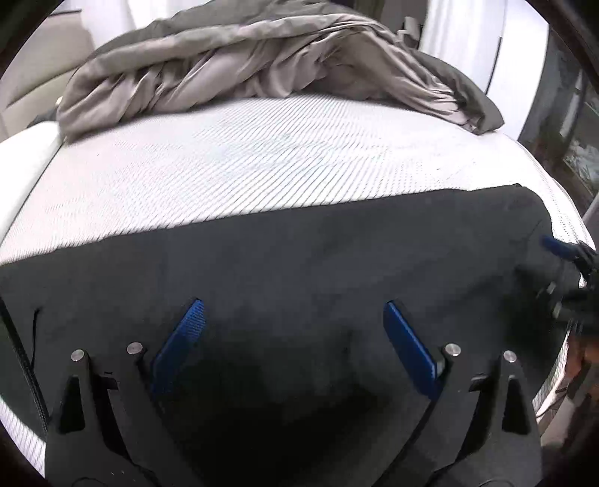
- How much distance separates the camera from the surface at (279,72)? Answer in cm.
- approximately 42.6 cm
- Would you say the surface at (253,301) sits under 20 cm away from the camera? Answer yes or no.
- yes
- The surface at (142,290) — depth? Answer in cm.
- approximately 16.0 cm
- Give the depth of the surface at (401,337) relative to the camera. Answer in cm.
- approximately 9.4 cm
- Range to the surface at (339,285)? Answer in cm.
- approximately 18.0 cm
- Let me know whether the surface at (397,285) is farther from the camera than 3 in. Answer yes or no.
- yes
